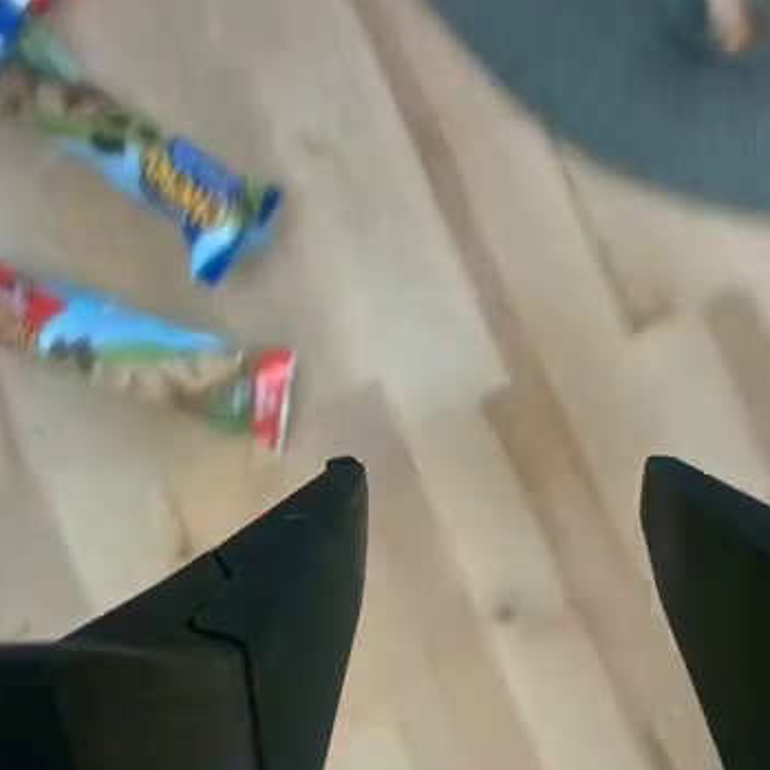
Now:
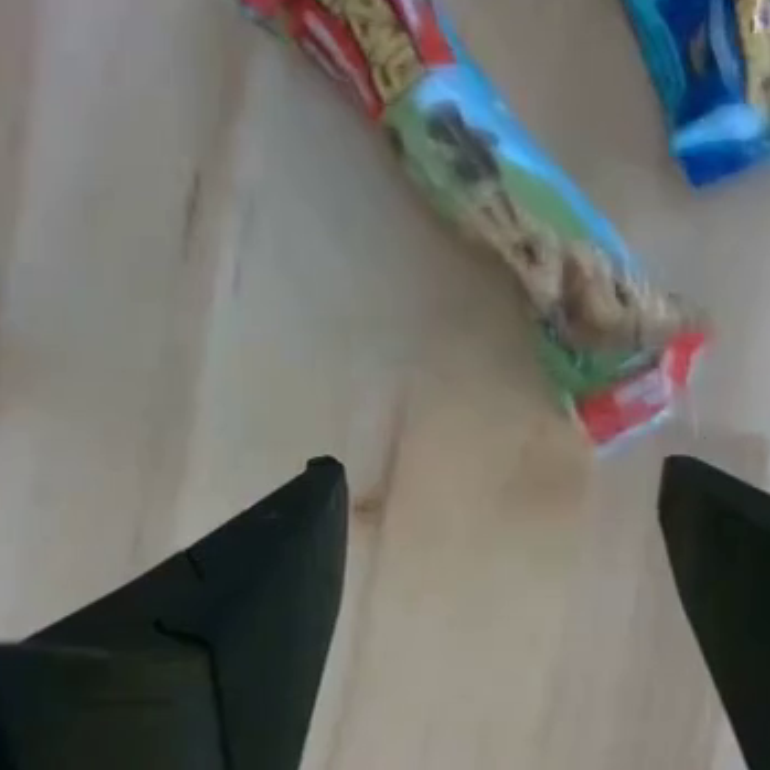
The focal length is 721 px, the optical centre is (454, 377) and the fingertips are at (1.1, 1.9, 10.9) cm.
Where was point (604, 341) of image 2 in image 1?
[212, 397]
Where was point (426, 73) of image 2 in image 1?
[39, 332]
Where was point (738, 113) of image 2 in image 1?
[209, 234]
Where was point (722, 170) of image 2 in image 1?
[222, 268]
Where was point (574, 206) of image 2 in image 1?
[157, 339]
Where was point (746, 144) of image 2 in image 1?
[230, 244]
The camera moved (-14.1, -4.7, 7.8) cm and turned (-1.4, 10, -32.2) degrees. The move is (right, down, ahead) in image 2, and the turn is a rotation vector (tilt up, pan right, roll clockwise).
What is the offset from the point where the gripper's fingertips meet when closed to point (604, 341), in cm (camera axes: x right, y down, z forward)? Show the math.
In image 1: (212, 397)
Lens distortion: small
Without the rotation = (212, 397) rotated by (1.4, -10, 32.2) degrees = (102, 202)
Disparity in x = 102 - 604 = -502 px
Pixels from centre = 102 - 454 = -352 px
Depth = (focal length · move right - pixels from centre · move ahead) / disparity = (721 · (-14.1) - (-352) · 7.8) / (-502) = (-10166.1 - (-2745.6)) / (-502) = -7420.5 / (-502) = 14.8 cm
Right of the camera = (x - centre x) · depth / focal length = (604 - 454) · 14.8 / 721 = 3.1 cm
Down from the camera = (y - centre y) · depth / focal length = (341 - 377) · 14.8 / 721 = -0.7 cm
Offset = (right, down, depth) - fingertips = (3.1, -0.7, 14.8) - (1.1, 1.9, 10.9) = (2.0, -2.6, 3.9) cm
Would closing now pinch that exact spot? no
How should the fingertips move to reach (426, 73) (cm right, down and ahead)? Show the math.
In image 1: (39, 332)
Lens distortion: small
Without the rotation = (39, 332) rotated by (1.4, -10, 32.2) degrees = (-36, 30)
Disparity in x = -36 - 426 = -462 px
Pixels from centre = -36 - 454 = -490 px
Depth = (focal length · move right - pixels from centre · move ahead) / disparity = (721 · (-14.1) - (-490) · 7.8) / (-462) = (-10166.1 - (-3822)) / (-462) = -6344.1 / (-462) = 13.7 cm
Right of the camera = (x - centre x) · depth / focal length = (426 - 454) · 13.7 / 721 = -0.5 cm
Down from the camera = (y - centre y) · depth / focal length = (73 - 377) · 13.7 / 721 = -5.8 cm
Offset = (right, down, depth) - fingertips = (-0.5, -5.8, 13.7) - (1.1, 1.9, 10.9) = (-1.6, -7.7, 2.8) cm
Would closing now pinch that exact spot? no
